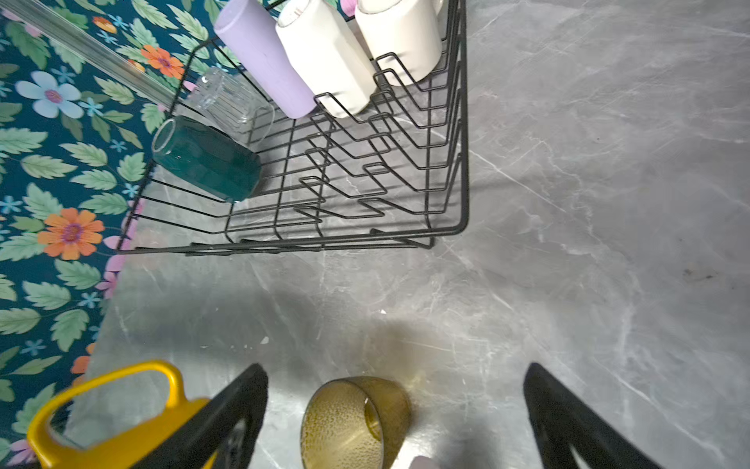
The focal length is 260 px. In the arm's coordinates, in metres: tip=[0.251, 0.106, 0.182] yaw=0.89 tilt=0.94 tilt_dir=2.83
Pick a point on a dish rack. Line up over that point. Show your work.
Dish rack: pixel (365, 178)
Going straight down, the gripper lands at: (472, 357)
Error right in the image ≈ -0.112 m
Error up in the image ≈ 0.200 m
Image right, in the arm's axes = (cos(yaw), sin(yaw)) = (cos(0.89), sin(0.89)) = (0.629, 0.777)
Image up, in the arm's axes = (-sin(yaw), cos(yaw)) = (-0.777, 0.629)
Move = error right × image right + error up × image up = -0.112 × (0.629, 0.777) + 0.200 × (-0.777, 0.629) = (-0.226, 0.039) m
Target = tip + move = (0.251, 0.106) + (-0.226, 0.039) = (0.025, 0.145) m
Length of the move = √((-0.226)² + 0.039²) = 0.229 m
Lined up already (within 0.02 m)? 0.229 ≥ 0.02, so no
